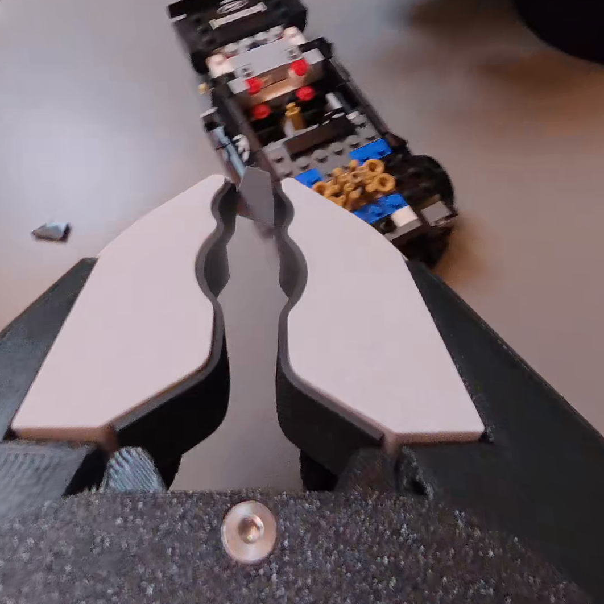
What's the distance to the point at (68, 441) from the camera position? 2.5 inches.
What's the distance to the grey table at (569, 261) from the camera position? 8.2 inches.
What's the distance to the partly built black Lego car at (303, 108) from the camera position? 8.1 inches.
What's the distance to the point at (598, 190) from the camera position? 8.6 inches.
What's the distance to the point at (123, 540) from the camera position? 2.1 inches.
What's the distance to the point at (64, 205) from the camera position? 7.8 inches.
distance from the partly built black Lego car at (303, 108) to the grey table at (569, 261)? 5.3 inches.
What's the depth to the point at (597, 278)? 8.1 inches.
